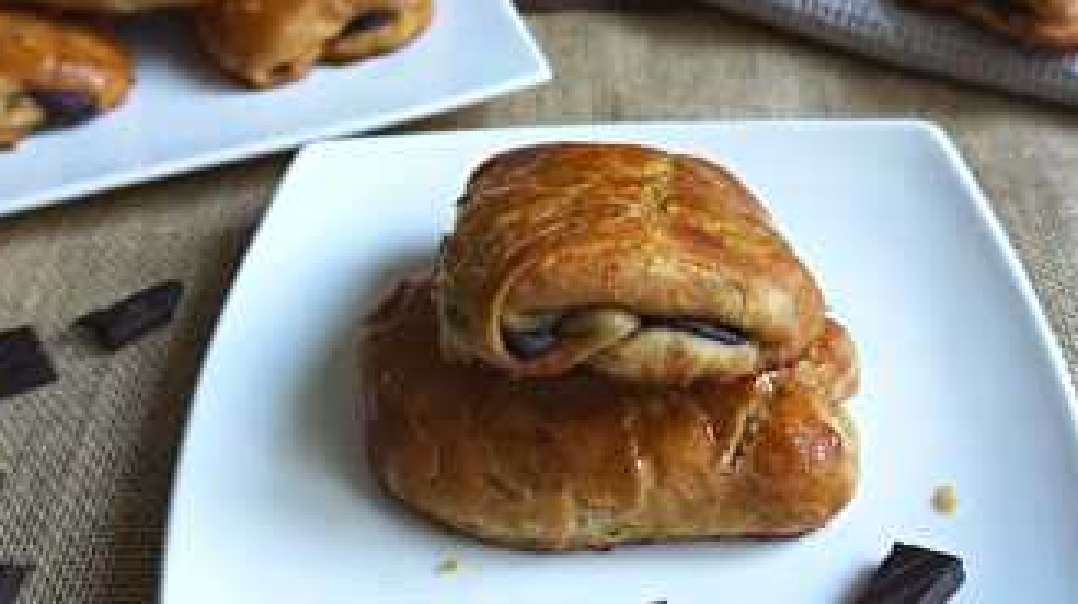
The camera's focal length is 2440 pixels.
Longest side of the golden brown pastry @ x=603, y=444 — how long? Roughly 10.6 cm at its longest.
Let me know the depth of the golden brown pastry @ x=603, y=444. About 52.7 cm from the camera.
